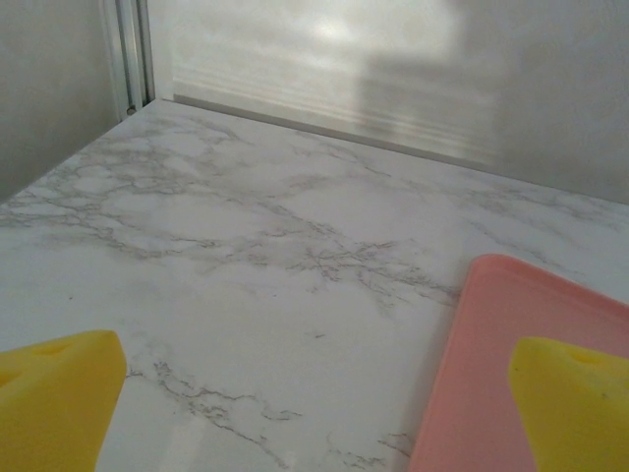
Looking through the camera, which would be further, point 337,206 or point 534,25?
point 534,25

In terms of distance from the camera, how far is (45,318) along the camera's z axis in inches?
8.30

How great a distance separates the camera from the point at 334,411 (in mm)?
197

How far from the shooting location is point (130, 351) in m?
0.204

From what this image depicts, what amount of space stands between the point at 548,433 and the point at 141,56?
20.52 inches

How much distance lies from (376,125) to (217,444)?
39.4cm

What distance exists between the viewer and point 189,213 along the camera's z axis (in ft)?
0.987

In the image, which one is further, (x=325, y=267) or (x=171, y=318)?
(x=325, y=267)

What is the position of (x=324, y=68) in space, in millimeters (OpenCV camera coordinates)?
(13, -190, 440)

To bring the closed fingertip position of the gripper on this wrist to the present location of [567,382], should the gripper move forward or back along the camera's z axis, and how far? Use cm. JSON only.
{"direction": "back", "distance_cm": 2.1}

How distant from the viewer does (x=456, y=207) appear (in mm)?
374

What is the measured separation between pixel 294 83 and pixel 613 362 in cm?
44.0

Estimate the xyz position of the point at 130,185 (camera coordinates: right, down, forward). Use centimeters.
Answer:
(-15.2, -4.1, 31.8)

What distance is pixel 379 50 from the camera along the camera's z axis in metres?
0.419

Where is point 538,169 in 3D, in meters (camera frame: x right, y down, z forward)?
(0.277, -0.080, 0.470)

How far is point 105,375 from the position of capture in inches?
3.47

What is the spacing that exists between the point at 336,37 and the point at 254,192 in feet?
0.691

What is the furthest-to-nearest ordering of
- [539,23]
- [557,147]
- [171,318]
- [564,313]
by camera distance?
1. [557,147]
2. [539,23]
3. [564,313]
4. [171,318]

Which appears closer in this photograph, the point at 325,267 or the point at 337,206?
the point at 325,267

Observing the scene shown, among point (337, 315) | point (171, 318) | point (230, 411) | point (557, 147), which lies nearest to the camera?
point (230, 411)

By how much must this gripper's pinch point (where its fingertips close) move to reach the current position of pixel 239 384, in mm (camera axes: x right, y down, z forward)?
(-39, 49, 105)

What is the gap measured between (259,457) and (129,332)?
3.88 inches

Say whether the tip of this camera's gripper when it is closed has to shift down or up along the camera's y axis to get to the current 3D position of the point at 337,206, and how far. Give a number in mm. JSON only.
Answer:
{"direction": "up", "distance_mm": 54}

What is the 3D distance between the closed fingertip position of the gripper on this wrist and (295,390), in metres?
0.120

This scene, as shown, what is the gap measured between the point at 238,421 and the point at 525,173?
0.450 metres

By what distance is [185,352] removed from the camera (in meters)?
0.209

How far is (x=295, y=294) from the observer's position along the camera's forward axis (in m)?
0.254
